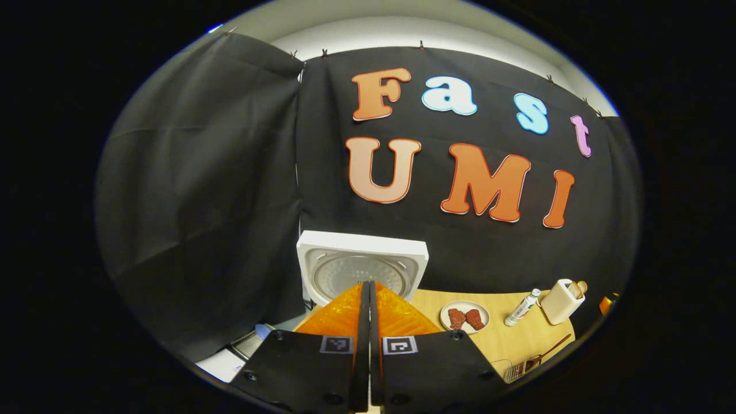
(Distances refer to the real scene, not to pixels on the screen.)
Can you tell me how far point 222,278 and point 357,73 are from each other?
124.0cm

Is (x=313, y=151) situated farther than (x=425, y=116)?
Yes

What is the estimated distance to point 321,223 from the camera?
3.211ft

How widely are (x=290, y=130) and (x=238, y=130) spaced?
0.363m

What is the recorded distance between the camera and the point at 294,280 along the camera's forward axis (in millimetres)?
1084

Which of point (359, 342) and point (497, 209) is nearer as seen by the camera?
point (359, 342)

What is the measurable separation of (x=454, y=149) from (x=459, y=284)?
646 mm

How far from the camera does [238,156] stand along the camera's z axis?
547mm

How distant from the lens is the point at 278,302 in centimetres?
91.7

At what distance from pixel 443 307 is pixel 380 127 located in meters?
0.863

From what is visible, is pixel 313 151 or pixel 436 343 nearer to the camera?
pixel 436 343

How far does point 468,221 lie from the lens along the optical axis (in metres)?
0.638

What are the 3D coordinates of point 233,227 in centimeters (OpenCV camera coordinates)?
(-52.4, 7.6, 57.9)

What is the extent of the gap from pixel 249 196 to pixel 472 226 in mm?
914

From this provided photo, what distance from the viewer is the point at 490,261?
60.8cm

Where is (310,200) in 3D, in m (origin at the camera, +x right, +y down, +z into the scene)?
(-0.316, -0.062, 0.978)

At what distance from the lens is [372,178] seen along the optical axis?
79.0 cm

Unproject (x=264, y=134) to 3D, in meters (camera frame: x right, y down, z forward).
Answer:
(-0.462, -0.388, 0.667)

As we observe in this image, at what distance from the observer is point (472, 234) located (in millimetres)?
636

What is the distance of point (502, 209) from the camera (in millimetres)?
564

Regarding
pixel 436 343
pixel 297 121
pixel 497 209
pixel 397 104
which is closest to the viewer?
pixel 436 343

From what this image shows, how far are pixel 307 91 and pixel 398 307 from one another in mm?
1158

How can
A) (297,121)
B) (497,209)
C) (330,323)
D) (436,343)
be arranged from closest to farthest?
(436,343)
(330,323)
(497,209)
(297,121)
